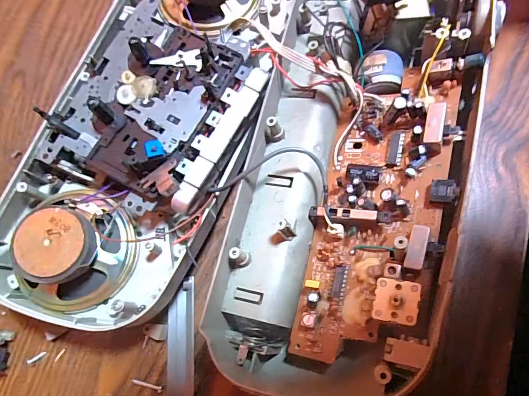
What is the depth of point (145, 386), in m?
0.220
